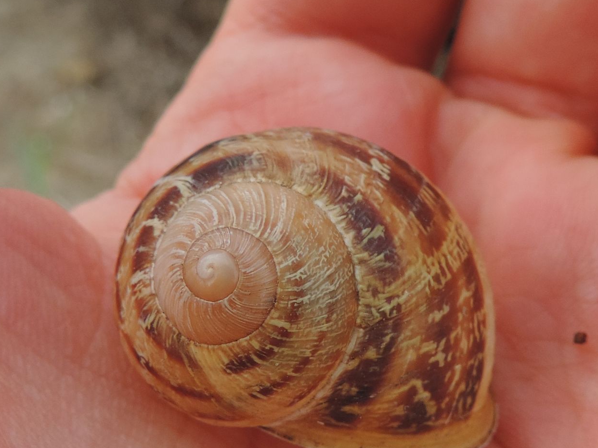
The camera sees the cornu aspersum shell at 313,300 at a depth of 0.071 meters.
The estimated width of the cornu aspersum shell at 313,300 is 0.032 meters.
